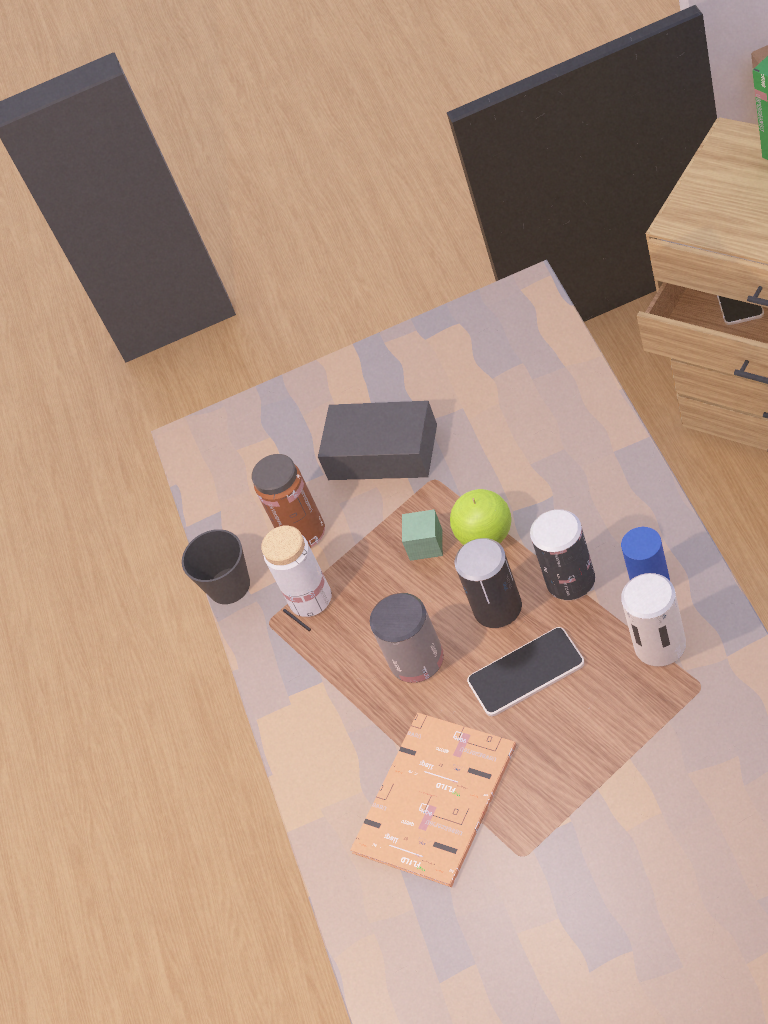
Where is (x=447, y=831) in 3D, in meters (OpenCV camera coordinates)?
(0.078, 0.391, 2.197)

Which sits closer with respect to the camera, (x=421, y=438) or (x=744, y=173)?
(x=421, y=438)

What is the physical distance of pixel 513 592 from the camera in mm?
2326

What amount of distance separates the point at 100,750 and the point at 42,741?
5.25 inches

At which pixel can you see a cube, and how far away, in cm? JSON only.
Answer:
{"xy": [422, 535], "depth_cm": 242.5}

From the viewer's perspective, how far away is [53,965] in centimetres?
329.4

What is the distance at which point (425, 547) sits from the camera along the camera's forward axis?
2.438 m

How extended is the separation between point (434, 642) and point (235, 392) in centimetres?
181.3

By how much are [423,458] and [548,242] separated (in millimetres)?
1284

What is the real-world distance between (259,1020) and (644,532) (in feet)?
4.348

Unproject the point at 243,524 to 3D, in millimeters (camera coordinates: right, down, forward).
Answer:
(-202, 18, 2576)

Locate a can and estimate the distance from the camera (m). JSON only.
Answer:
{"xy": [654, 619], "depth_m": 2.177}

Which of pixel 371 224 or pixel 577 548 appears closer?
pixel 577 548

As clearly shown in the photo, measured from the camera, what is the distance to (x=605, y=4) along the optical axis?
4.488 meters

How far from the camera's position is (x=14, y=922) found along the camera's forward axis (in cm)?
336.8

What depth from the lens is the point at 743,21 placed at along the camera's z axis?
12.232 feet

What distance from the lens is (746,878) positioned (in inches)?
81.73

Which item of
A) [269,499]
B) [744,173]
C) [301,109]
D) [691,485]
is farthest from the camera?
[301,109]

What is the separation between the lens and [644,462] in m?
2.462
